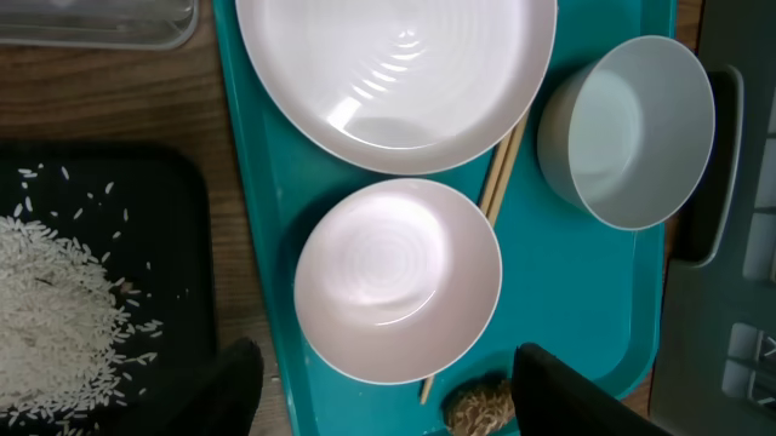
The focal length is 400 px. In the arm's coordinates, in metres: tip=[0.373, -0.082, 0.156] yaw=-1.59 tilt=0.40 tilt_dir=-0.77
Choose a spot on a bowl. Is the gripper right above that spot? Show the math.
Bowl: at (397, 284)
Where the gripper would land: (321, 240)
Offset right in the image: about 0.051 m
Offset up in the image: about -0.036 m
Image right, in the arm's axes = (cos(yaw), sin(yaw)) = (cos(-1.59), sin(-1.59)) = (-0.019, -1.000)
Image up, in the arm's axes = (-sin(yaw), cos(yaw)) = (1.000, -0.019)
Move = offset right * image right + offset up * image up = 0.051 * (-0.019, -1.000) + (-0.036) * (1.000, -0.019) = (-0.037, -0.050) m
New position = tip + move = (0.373, -0.082) + (-0.037, -0.050) = (0.336, -0.132) m
Distance to move = sqrt((-0.037)^2 + (-0.050)^2) = 0.062 m
Lined up (within 0.02 m)? 0.062 >= 0.02, so no
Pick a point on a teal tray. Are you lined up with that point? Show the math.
Teal tray: at (583, 268)
Where the gripper would land: (321, 240)
Offset right in the image: about 0.207 m
Offset up in the image: about -0.040 m
Image right, in the arm's axes = (cos(yaw), sin(yaw)) = (cos(-1.59), sin(-1.59)) = (-0.019, -1.000)
Image up, in the arm's axes = (-sin(yaw), cos(yaw)) = (1.000, -0.019)
Move = offset right * image right + offset up * image up = 0.207 * (-0.019, -1.000) + (-0.040) * (1.000, -0.019) = (-0.044, -0.206) m
New position = tip + move = (0.373, -0.082) + (-0.044, -0.206) = (0.329, -0.288) m
Distance to move = sqrt((-0.044)^2 + (-0.206)^2) = 0.211 m
Lined up (within 0.02 m)? 0.211 >= 0.02, so no
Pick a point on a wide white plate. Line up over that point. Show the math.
Wide white plate: at (400, 78)
Where the gripper would land: (321, 240)
Offset right in the image: about 0.051 m
Offset up in the image: about 0.094 m
Image right, in the arm's axes = (cos(yaw), sin(yaw)) = (cos(-1.59), sin(-1.59)) = (-0.019, -1.000)
Image up, in the arm's axes = (-sin(yaw), cos(yaw)) = (1.000, -0.019)
Move = offset right * image right + offset up * image up = 0.051 * (-0.019, -1.000) + 0.094 * (1.000, -0.019) = (0.093, -0.053) m
New position = tip + move = (0.373, -0.082) + (0.093, -0.053) = (0.466, -0.135) m
Distance to move = sqrt(0.093^2 + (-0.053)^2) = 0.107 m
Lined up before the move (within 0.02 m)? 0.107 >= 0.02, so no
